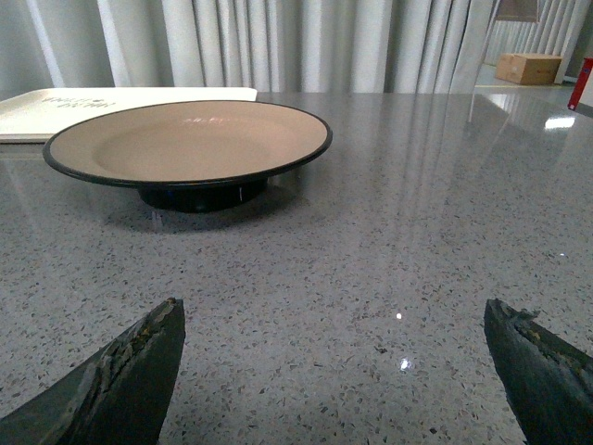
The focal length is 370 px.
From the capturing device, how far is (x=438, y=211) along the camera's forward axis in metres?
0.292

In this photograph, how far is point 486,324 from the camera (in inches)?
3.95

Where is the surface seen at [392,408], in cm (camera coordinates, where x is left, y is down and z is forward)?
(-3.8, 7.2, 14.5)

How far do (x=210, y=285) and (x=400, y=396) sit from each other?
0.382ft

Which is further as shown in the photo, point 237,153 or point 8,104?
point 8,104

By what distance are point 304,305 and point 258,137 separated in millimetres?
216

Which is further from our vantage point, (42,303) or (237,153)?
(237,153)

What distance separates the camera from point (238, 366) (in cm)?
16.2

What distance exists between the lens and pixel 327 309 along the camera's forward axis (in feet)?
0.638

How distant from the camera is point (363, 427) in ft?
0.453

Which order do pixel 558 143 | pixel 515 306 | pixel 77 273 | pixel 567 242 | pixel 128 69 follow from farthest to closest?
pixel 128 69
pixel 558 143
pixel 567 242
pixel 77 273
pixel 515 306

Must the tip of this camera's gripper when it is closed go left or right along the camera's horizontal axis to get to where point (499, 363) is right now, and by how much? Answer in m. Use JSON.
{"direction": "right", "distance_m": 0.044}

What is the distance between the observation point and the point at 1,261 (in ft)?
0.764

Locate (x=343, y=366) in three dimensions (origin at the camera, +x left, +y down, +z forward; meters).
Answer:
(-0.021, 0.062, 0.163)

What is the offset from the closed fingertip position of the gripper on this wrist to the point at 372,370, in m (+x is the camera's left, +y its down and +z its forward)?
(-0.025, 0.040, 0.060)

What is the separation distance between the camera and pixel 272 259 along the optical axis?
235 millimetres

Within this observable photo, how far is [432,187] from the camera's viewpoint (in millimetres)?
332

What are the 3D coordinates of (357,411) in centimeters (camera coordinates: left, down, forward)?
(-2.4, 7.2, 14.4)

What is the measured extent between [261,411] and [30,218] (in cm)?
25.1

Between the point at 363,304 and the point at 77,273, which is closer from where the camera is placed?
the point at 363,304

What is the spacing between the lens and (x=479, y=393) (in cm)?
15.0

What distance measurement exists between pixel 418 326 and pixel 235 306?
0.309ft

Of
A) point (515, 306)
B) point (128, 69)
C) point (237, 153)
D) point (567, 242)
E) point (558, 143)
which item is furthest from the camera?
point (128, 69)

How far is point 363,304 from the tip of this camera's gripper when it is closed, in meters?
0.103

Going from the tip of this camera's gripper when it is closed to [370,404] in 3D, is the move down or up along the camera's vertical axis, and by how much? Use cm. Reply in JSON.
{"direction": "down", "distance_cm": 4.8}

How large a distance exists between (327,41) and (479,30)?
0.889ft

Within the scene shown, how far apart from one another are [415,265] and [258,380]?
0.402 feet
